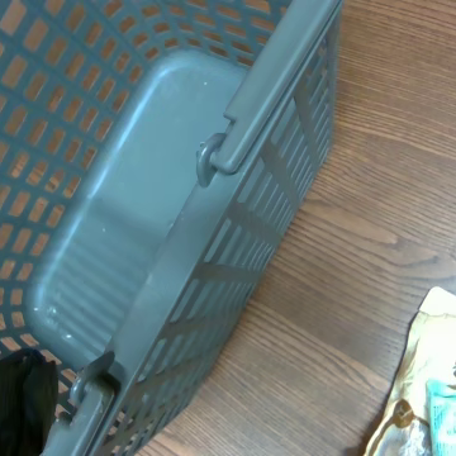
gap fingertips the grey plastic basket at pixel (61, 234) (millimetres): 425
